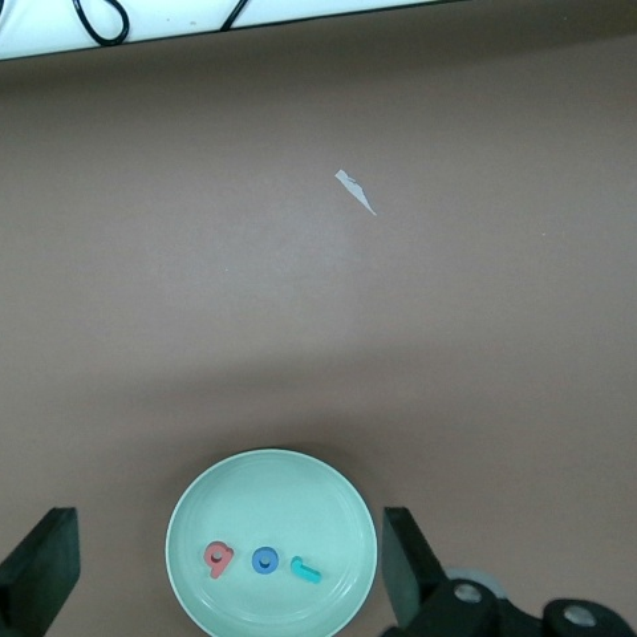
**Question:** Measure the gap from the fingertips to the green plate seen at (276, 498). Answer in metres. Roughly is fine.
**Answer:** Around 0.35 meters

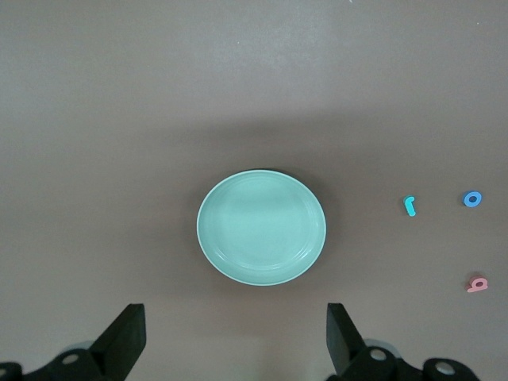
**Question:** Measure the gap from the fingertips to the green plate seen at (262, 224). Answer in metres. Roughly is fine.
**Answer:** Around 0.33 meters

